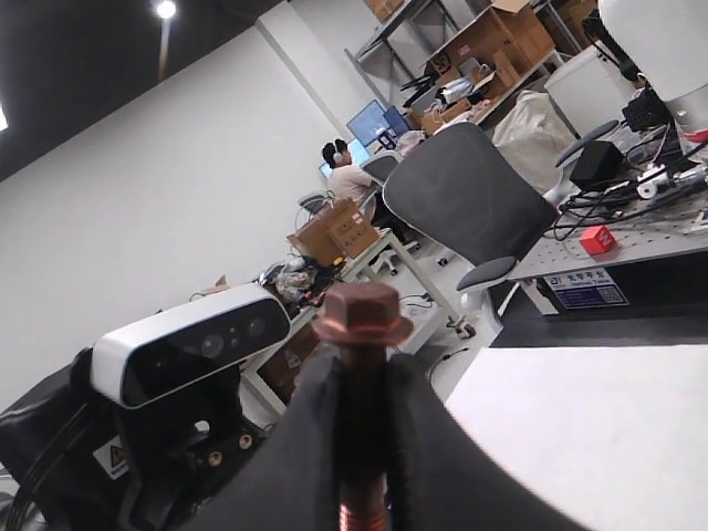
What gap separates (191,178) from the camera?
11.085 feet

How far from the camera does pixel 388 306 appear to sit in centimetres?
10.0

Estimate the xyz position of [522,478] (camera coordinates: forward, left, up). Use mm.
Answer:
(608, -183, -264)

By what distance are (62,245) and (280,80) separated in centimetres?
171.5

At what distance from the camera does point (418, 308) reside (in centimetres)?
253.1

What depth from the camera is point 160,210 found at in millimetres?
3284

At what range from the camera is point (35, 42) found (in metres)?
2.98

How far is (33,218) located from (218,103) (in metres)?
1.28

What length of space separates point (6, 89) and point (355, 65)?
7.073 ft

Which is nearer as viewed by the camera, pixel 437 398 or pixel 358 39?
pixel 437 398

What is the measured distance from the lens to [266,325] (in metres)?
0.24

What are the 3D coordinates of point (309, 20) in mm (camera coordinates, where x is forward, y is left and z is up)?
(3862, 347, 1572)

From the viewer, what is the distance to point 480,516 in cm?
6.6

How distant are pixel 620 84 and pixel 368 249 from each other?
196.3 centimetres

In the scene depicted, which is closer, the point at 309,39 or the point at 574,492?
the point at 574,492

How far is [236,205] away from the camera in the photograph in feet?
11.26

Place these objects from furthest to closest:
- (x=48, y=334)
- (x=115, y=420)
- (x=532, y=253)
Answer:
(x=48, y=334) > (x=532, y=253) > (x=115, y=420)

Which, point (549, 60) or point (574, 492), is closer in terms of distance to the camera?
point (574, 492)

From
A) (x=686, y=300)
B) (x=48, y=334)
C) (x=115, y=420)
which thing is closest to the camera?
(x=115, y=420)

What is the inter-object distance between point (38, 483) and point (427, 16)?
443.3 centimetres

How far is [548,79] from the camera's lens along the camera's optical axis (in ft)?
11.62

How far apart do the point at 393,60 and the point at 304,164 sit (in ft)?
3.67

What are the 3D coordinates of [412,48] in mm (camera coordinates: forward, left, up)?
(4107, -408, 1465)
